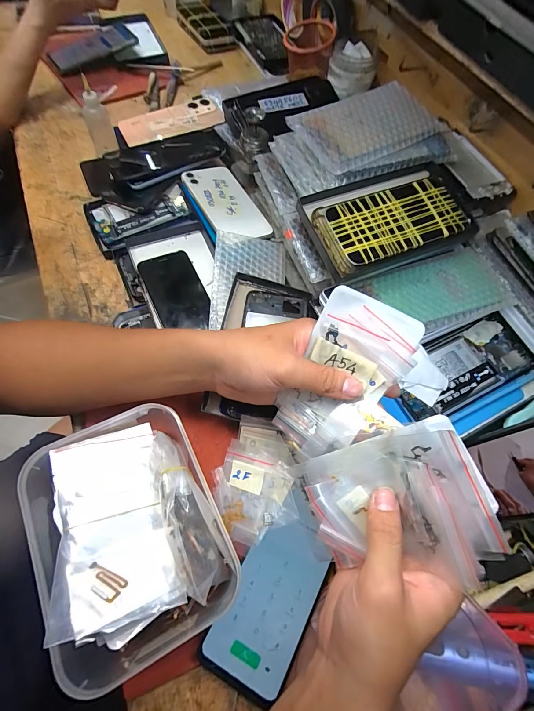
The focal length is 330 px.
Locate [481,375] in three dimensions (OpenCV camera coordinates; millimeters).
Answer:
(227, 22, 345)

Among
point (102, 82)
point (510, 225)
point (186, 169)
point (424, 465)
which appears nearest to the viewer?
point (424, 465)

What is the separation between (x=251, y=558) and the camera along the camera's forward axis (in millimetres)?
286

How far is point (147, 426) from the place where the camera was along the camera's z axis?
303 millimetres

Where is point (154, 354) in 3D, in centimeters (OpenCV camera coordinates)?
(-9.8, -0.1, 28.3)

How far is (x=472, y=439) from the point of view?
0.323m

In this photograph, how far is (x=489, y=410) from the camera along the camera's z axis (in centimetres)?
34.4

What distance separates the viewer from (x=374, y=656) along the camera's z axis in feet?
0.633

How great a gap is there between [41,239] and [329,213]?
0.381 meters

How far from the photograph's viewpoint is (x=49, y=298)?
0.403 metres

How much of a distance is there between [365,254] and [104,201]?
14.24 inches

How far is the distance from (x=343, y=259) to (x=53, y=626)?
36.2 cm

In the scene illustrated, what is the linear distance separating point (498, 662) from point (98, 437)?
0.360 metres

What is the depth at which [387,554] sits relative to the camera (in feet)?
0.687

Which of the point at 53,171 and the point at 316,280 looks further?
the point at 53,171

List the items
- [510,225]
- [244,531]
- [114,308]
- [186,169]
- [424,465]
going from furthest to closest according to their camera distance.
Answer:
[186,169]
[114,308]
[510,225]
[244,531]
[424,465]

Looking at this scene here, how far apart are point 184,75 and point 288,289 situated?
0.529m

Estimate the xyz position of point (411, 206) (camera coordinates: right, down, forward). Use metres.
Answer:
(0.153, -0.157, 0.345)

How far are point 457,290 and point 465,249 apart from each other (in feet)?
0.218

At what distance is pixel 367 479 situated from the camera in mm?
248

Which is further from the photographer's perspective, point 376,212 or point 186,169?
point 186,169

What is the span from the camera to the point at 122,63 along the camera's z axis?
23.80 inches
